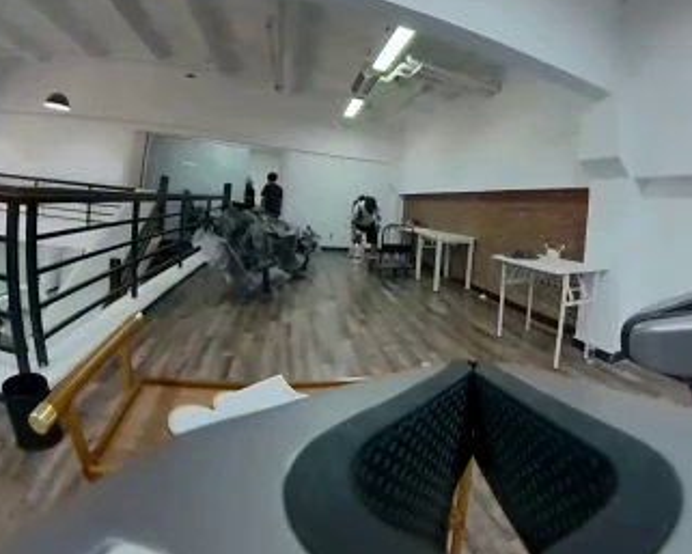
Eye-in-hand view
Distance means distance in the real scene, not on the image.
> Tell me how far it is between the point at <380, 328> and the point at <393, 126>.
4.44 metres
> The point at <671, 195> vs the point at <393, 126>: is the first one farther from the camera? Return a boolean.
false
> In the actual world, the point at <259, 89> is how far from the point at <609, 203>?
6.19 metres
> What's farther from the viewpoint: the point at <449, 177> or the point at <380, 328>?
the point at <449, 177>
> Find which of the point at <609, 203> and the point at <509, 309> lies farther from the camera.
the point at <509, 309>
